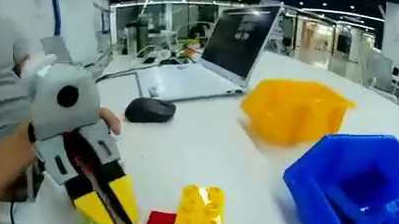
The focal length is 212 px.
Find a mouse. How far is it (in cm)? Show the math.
Location: (149, 109)
Edges: (125, 110), (175, 110)
Span in pixels = 175 - 125 = 50 px
Physical span: about 9.4 cm
Depth = focal length * physical span / span in pixels = 212 * 9.4 / 50 = 39.9 cm
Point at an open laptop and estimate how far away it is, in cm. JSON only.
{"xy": [219, 52], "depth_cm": 63.0}
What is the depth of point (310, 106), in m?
0.273
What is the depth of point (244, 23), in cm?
53.4
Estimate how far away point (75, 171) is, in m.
0.167
